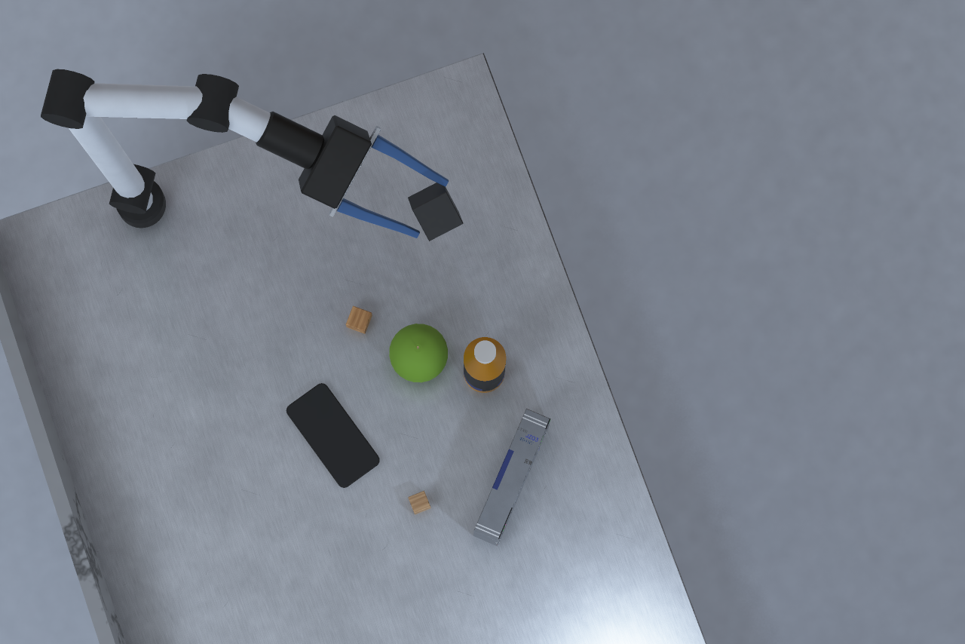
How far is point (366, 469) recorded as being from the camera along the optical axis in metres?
3.15

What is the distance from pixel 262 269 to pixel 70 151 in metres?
1.00

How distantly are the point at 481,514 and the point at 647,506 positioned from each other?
0.825 feet

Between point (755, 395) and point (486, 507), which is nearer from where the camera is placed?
point (486, 507)

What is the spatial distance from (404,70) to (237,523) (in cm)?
124.6

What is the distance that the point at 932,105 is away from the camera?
4.11m

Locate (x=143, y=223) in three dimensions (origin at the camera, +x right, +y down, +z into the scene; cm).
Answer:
(-48.8, -14.2, 319.3)

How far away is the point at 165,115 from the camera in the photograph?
2743 mm

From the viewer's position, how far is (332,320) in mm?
3197

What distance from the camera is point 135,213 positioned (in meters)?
3.15

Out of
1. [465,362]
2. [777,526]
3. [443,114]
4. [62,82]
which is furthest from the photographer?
[777,526]

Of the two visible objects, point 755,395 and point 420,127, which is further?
point 755,395

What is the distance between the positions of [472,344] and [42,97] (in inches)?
54.47

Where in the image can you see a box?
[511,477]

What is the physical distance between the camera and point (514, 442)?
3084mm

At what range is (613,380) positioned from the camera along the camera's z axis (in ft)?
13.14

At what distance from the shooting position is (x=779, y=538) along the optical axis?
3.95m

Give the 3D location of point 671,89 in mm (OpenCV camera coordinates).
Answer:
(350, -431, 4110)
